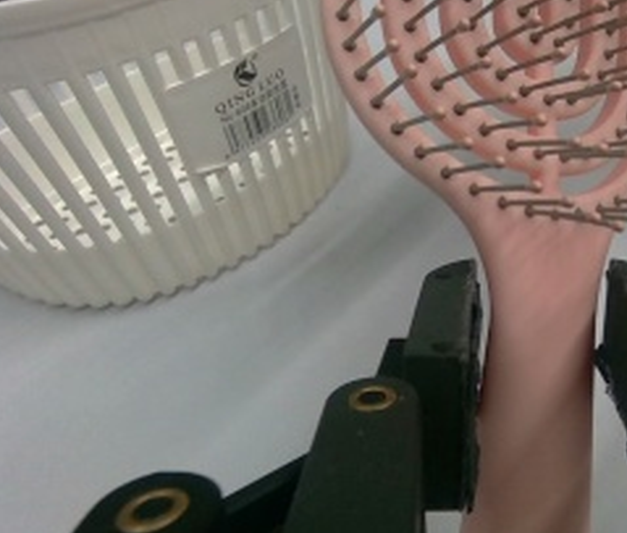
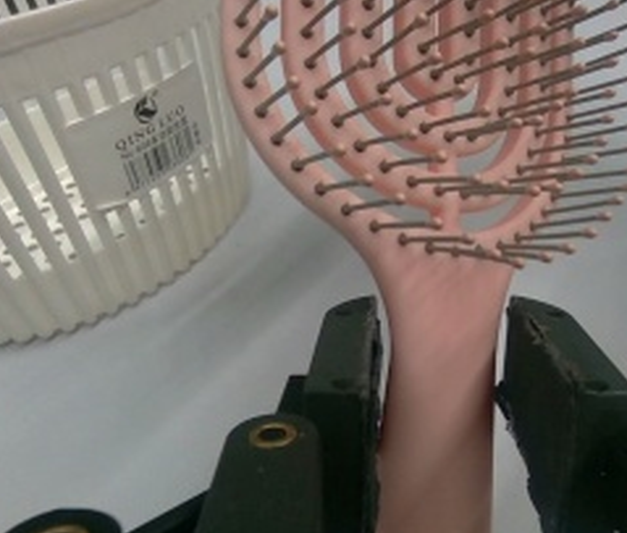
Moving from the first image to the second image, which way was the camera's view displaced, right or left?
right
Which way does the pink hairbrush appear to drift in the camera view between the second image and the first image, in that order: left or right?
right
